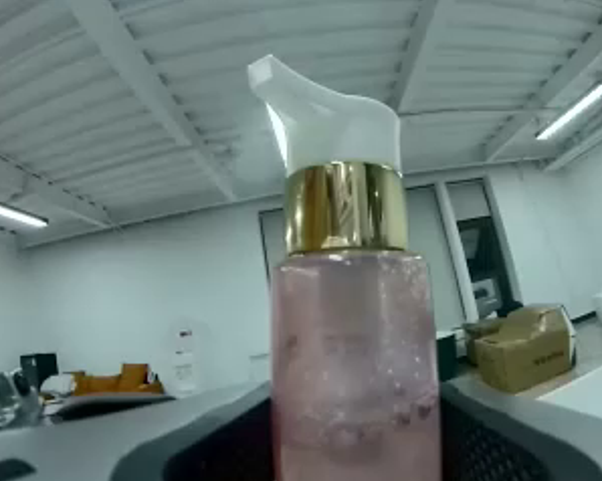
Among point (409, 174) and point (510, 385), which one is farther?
point (409, 174)

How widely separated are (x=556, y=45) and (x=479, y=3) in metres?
0.984

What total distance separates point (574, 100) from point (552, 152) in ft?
4.818

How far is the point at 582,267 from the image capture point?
3.267 m

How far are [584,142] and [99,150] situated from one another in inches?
215.91

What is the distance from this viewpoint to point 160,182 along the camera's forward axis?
343.4cm

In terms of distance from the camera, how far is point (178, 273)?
395.9cm

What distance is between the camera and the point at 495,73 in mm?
2155

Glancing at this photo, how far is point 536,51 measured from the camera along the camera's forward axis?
6.008 ft

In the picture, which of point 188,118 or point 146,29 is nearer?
point 146,29

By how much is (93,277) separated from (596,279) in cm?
730.0

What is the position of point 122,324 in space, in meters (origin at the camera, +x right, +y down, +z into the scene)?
(-2.440, 1.109, 3.903)

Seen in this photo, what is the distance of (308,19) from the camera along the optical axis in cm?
164.0

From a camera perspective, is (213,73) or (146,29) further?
(213,73)

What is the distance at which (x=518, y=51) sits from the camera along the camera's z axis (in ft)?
6.122

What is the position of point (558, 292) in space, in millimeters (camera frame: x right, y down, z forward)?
(3544, 739, 3283)

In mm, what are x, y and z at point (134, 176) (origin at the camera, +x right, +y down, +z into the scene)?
(-1825, -679, 3196)

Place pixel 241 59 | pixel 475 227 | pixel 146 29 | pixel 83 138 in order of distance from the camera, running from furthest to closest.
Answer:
1. pixel 475 227
2. pixel 83 138
3. pixel 241 59
4. pixel 146 29

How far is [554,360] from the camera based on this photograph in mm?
2000

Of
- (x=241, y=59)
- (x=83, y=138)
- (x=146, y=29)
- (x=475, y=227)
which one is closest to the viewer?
(x=146, y=29)

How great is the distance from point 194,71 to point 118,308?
3.359 m

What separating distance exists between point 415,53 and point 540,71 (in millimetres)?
1456

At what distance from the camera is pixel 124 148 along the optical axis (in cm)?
266.5
